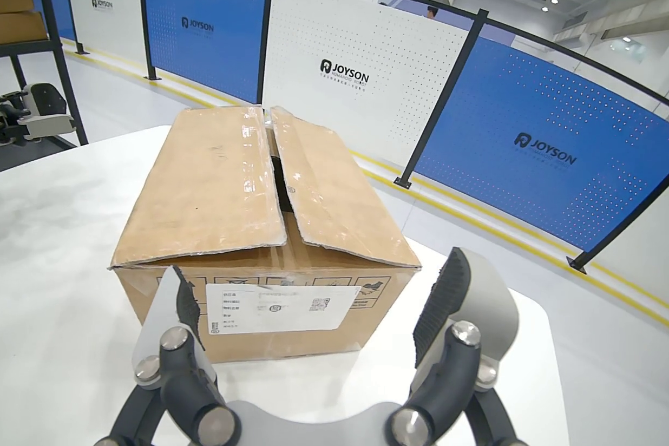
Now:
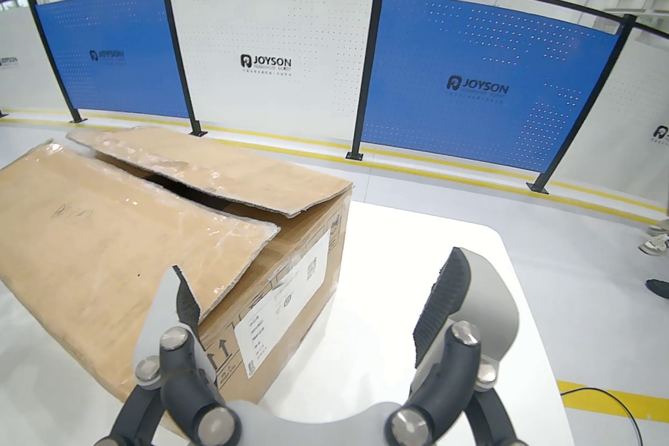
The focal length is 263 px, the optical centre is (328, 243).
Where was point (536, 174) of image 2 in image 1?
[579, 250]
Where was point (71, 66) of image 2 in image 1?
[162, 27]
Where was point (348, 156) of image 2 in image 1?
[396, 181]
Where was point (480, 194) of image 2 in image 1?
[517, 255]
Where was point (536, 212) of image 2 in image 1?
[570, 289]
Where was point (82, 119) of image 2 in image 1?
[156, 78]
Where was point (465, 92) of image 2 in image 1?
[531, 152]
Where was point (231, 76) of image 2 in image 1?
[308, 77]
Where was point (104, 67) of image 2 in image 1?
[191, 36]
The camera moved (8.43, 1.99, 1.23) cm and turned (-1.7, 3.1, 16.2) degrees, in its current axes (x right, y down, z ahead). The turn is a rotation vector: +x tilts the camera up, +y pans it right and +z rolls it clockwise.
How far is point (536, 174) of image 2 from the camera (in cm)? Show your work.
Match in image 1: (579, 250)
Lens distortion: too large to triangulate
Depth by eye ≈ 200.9 cm
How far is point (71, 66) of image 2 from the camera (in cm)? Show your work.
Match in image 1: (162, 27)
Lens distortion: too large to triangulate
Depth by eye ≈ 211.8 cm
